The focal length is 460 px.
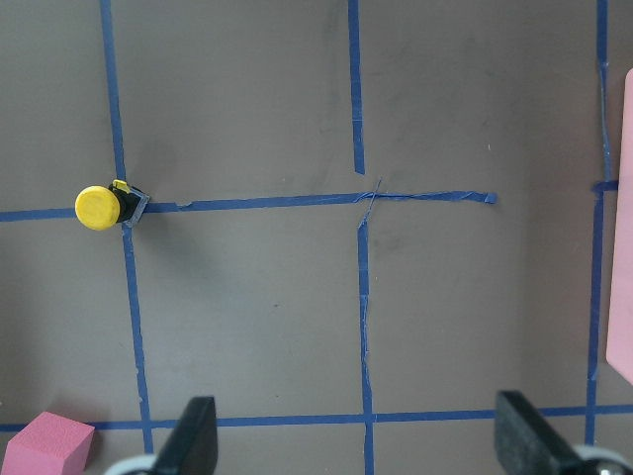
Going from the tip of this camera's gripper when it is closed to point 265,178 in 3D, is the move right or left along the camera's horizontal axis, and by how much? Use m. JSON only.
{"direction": "left", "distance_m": 0.065}

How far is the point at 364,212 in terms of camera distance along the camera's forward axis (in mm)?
462

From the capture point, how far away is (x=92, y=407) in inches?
19.76

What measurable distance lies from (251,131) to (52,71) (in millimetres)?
206

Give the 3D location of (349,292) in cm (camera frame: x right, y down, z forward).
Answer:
(3.3, 5.5, 47.4)

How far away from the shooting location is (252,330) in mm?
483

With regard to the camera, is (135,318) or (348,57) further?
(135,318)

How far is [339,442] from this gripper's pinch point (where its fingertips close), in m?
0.37

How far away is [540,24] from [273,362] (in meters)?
0.42

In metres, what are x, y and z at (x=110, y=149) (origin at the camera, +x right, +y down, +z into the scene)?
(-0.209, -0.090, 0.463)

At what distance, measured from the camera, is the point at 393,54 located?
440 millimetres

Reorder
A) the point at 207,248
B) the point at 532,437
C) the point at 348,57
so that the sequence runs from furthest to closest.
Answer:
1. the point at 207,248
2. the point at 348,57
3. the point at 532,437

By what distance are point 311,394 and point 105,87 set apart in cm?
37.7

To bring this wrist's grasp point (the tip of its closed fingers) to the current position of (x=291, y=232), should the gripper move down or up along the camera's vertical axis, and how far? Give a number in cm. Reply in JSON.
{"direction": "up", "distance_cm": 6.5}

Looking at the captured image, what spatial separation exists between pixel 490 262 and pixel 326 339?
185 millimetres

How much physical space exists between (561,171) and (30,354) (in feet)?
1.92

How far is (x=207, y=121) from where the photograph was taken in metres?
0.46

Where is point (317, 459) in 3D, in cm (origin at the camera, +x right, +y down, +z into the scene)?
(0.0, 24.0, 50.0)

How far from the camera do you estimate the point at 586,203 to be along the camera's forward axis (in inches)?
17.81

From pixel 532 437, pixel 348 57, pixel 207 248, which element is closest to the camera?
pixel 532 437

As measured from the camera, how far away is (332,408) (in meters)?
0.49

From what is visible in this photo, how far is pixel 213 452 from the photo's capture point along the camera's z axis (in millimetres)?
141

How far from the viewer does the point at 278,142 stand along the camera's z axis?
455mm

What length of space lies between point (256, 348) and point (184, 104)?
260mm

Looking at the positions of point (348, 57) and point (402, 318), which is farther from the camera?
point (402, 318)

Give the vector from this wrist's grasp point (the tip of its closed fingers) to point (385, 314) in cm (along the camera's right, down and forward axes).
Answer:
(5.7, 2.0, 31.5)

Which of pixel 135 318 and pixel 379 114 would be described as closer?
pixel 379 114
